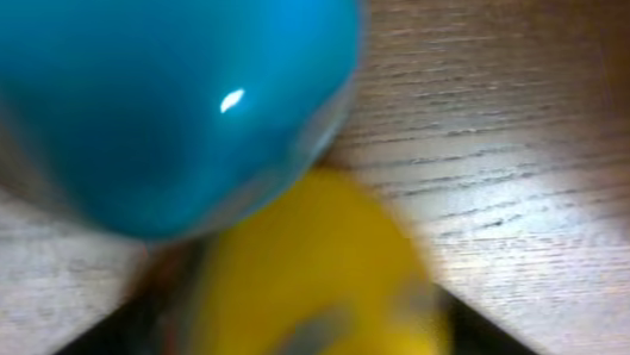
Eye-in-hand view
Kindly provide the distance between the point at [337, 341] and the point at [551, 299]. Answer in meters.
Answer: Roughly 0.11 m.
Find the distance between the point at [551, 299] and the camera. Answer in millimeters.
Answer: Roughly 140 mm.
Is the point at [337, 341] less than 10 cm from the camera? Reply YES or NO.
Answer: YES.
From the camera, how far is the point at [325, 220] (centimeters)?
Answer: Roughly 8 cm.
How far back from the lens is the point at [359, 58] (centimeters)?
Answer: Roughly 9 cm.
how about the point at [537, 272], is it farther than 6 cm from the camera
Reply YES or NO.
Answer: YES.
